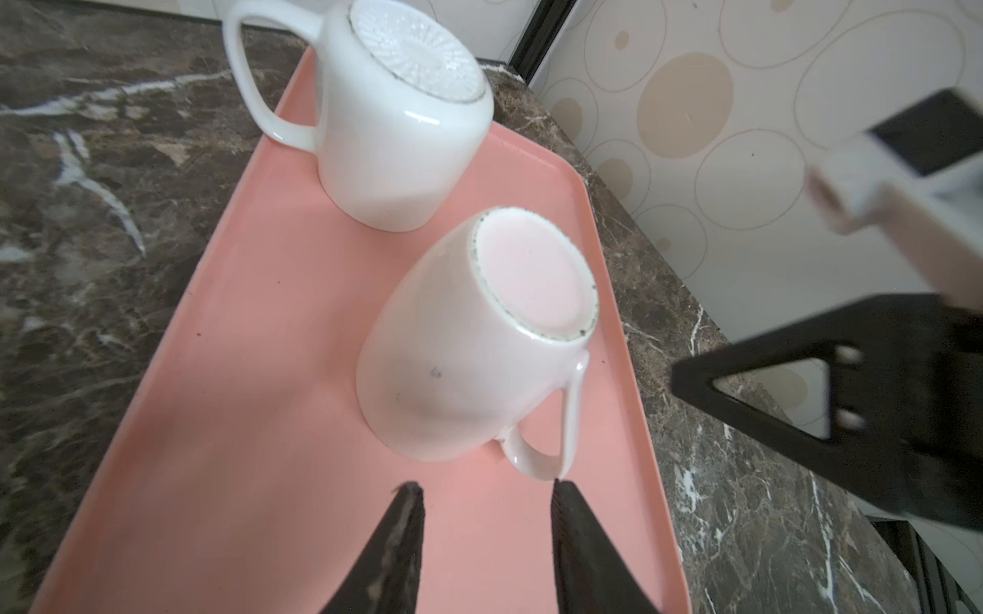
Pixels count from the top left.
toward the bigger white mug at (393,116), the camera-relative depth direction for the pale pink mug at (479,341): farther
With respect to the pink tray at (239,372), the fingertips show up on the right side of the frame.
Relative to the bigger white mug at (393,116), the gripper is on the right.
